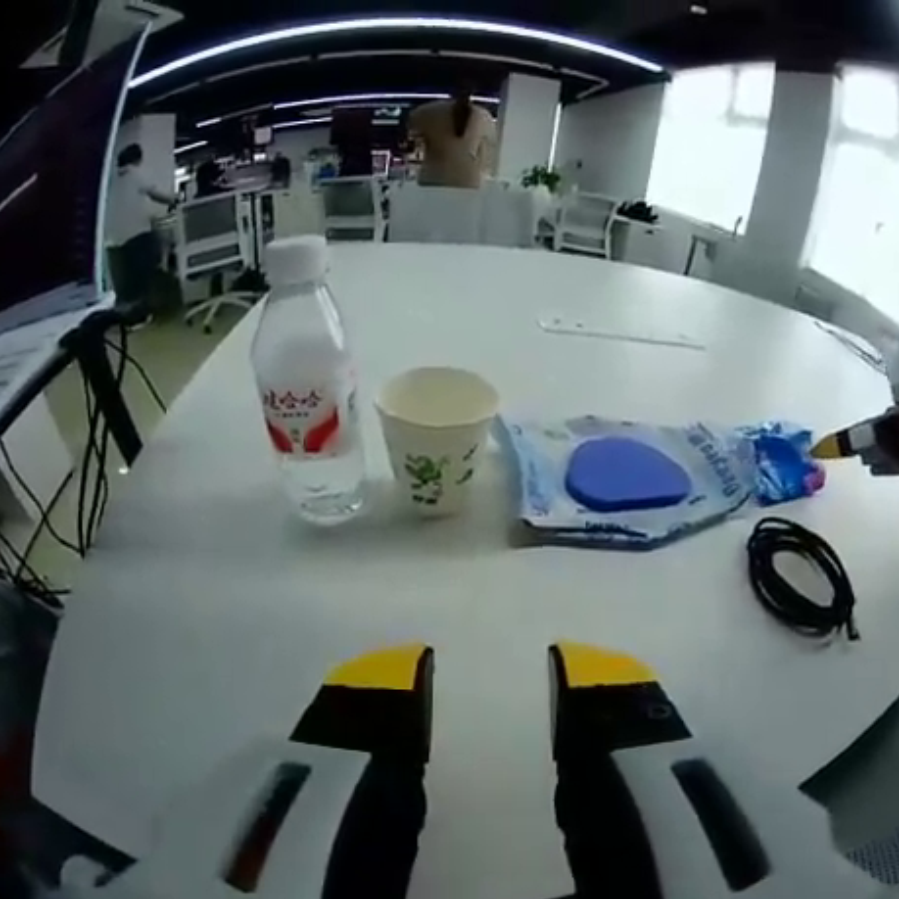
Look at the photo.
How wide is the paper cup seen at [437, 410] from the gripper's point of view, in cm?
6.3 centimetres, roughly.
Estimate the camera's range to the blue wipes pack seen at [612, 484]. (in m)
I'd say 0.303 metres.
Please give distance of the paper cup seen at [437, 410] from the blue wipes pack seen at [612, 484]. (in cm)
About 14.0 centimetres apart.
